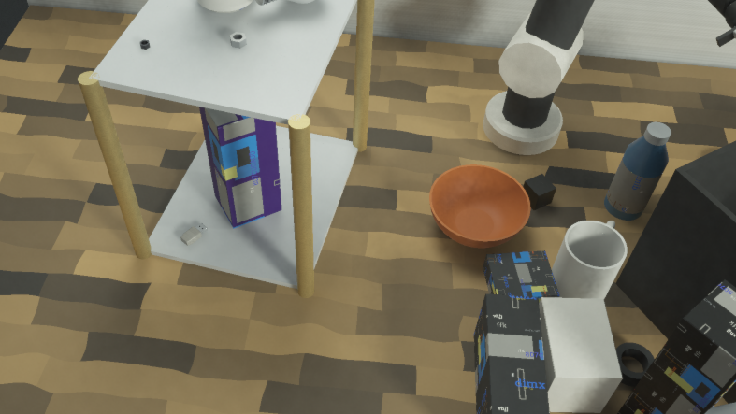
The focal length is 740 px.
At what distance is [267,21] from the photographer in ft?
2.73

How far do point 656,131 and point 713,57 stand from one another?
0.43 metres

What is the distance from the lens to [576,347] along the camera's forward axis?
81.8 centimetres

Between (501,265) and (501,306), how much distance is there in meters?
0.12

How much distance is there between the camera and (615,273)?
2.955ft

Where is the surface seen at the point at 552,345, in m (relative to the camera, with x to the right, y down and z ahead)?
(0.203, 0.152, 0.819)

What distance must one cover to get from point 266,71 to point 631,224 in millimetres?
574

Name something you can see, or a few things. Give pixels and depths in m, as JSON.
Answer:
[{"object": "cube", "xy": [540, 191], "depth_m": 1.040}, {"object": "bowl", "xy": [479, 206], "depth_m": 1.053}, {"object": "bottle", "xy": [639, 173], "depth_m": 0.985}, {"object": "box", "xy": [699, 364], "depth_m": 0.707}]

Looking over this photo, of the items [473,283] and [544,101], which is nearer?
[473,283]

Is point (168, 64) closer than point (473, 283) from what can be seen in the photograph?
Yes

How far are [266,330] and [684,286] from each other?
49.9 centimetres

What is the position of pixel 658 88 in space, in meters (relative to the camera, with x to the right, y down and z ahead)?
(0.484, -0.198, 1.245)

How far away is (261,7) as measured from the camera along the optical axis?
2.780 ft

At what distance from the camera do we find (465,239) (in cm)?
96.1

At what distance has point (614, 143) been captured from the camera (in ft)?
3.79

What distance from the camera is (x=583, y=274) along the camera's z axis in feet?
2.93

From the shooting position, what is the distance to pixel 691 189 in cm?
80.5

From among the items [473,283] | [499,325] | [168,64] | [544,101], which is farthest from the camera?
[544,101]
